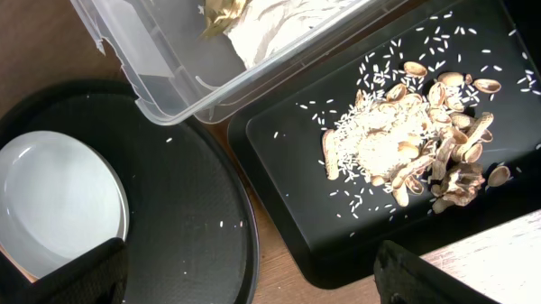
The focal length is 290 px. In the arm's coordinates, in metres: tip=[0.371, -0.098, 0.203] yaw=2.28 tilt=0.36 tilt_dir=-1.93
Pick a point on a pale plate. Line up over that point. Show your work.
Pale plate: pixel (57, 205)
Going straight down, the gripper lands at: (287, 158)
Offset right in the image ≈ -0.278 m
Offset up in the image ≈ -0.067 m
Image right, in the arm's axes = (cos(yaw), sin(yaw)) = (cos(2.28), sin(2.28)) = (-0.651, 0.759)
Image up, in the arm's axes = (-sin(yaw), cos(yaw)) = (-0.759, -0.651)
Move = offset right × image right + offset up × image up = -0.278 × (-0.651, 0.759) + (-0.067) × (-0.759, -0.651) = (0.232, -0.167) m
Target = tip + move = (0.371, -0.098) + (0.232, -0.167) = (0.603, -0.265) m
Distance to move = √(0.232² + (-0.167)²) = 0.286 m
Lined up already (within 0.02 m)? 0.286 ≥ 0.02, so no
